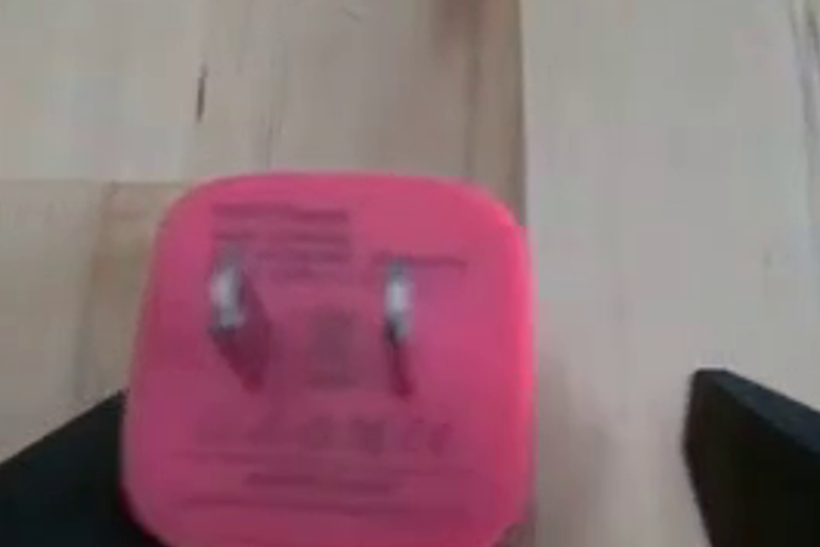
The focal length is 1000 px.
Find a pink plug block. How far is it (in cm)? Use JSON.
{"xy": [329, 387], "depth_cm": 8.3}
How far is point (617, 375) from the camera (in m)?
0.122
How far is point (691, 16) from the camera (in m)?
0.139
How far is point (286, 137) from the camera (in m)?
0.137
